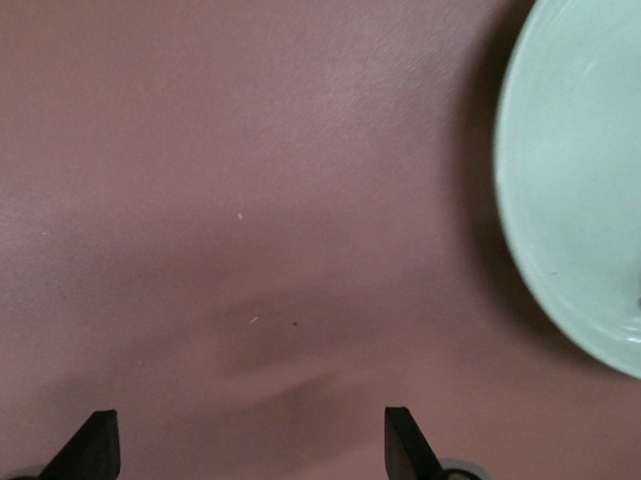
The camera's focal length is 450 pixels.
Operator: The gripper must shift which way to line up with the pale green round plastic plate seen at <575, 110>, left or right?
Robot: Right, no doubt.
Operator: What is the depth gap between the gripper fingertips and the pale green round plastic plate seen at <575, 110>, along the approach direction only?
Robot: 3.0 centimeters in the pointing direction.
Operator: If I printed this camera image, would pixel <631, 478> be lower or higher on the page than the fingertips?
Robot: Pixel <631, 478> is lower in the camera image.
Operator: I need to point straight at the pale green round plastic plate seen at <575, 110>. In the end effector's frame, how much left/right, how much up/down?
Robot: It's 13.0 centimeters right and 11.5 centimeters up.
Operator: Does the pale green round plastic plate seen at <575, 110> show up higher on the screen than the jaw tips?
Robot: Yes.
